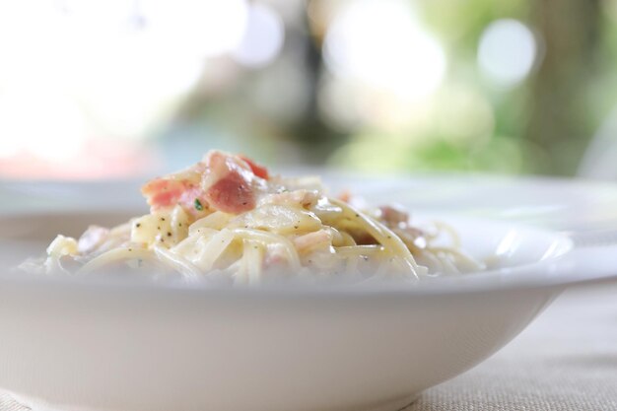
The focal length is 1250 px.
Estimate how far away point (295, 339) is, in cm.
27.1
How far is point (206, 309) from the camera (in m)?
0.257
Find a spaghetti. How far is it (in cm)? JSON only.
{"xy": [257, 234], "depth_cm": 35.9}
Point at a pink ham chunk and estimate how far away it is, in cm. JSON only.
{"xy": [207, 186], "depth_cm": 37.7}
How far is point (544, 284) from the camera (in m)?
0.271
